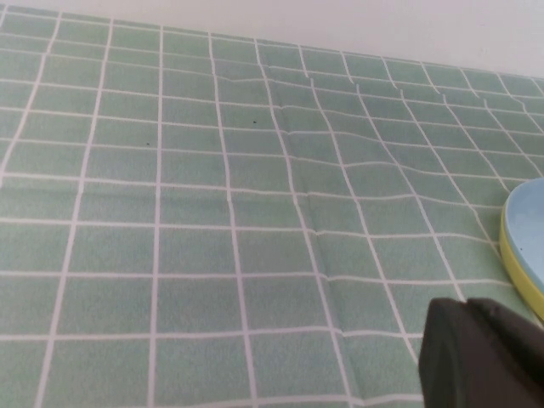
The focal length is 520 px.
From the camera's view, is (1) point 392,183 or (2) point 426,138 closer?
(1) point 392,183

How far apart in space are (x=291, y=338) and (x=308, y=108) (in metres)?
0.244

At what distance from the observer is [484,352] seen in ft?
0.288

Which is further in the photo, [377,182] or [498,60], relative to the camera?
[498,60]

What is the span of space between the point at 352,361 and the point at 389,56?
15.93 inches

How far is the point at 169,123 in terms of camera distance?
40.4 centimetres

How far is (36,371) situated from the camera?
240mm

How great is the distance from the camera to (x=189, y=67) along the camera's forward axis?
473 millimetres

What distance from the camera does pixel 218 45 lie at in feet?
1.689

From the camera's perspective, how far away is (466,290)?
0.330m

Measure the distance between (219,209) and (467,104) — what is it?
327 millimetres

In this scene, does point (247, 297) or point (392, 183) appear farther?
point (392, 183)

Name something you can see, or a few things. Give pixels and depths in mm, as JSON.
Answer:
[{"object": "yellow plate", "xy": [520, 271], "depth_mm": 336}]

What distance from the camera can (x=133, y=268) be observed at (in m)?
0.293

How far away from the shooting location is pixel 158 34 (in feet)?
1.668

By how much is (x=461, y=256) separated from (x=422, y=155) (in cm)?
11.7

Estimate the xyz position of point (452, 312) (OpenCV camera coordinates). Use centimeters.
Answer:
(3.6, 2.1, 10.4)

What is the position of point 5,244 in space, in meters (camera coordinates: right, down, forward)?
(-0.150, 0.020, 0.292)
